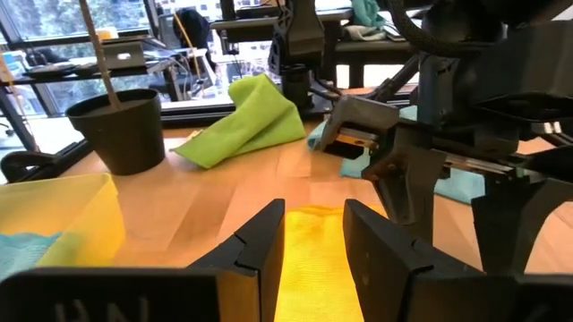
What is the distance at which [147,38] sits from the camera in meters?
1.67

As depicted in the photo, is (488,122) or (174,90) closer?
(488,122)

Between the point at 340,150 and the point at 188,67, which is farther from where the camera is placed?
the point at 188,67

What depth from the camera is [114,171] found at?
0.42 m

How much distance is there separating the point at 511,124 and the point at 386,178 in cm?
7.9

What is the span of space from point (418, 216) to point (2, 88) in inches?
93.32

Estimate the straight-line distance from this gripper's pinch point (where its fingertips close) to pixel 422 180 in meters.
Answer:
0.09

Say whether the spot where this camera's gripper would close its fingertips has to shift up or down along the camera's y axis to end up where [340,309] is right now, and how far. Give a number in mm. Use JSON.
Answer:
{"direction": "down", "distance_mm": 86}

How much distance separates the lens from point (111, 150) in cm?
39.1

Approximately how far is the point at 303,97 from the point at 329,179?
21.3cm

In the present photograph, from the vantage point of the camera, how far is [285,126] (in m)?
0.46

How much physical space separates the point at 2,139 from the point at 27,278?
3.90 metres

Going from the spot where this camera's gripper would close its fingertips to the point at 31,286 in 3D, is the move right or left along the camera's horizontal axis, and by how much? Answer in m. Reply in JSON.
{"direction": "left", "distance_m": 0.041}

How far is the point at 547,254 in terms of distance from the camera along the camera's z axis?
9.41 inches

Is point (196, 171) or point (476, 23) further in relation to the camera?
point (196, 171)

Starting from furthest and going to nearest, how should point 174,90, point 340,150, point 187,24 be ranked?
1. point 187,24
2. point 174,90
3. point 340,150

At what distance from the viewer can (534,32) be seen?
127 millimetres

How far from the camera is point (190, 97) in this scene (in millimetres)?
2365

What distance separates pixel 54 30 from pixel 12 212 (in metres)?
3.64

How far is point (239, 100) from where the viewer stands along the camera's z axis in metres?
0.48

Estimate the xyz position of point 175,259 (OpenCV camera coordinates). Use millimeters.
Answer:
(-108, 91, 272)

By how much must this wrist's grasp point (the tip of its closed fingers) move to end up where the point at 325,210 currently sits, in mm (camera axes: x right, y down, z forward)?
(26, 27, 177)

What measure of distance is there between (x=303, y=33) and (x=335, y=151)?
0.31 m

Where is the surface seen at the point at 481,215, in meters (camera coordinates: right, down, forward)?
(0.136, 0.036, 0.203)

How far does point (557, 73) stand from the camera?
0.403 feet

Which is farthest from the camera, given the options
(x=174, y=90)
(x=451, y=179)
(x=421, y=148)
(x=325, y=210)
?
(x=174, y=90)

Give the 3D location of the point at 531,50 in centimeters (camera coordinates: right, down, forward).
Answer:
(10.8, -5.1, 12.8)
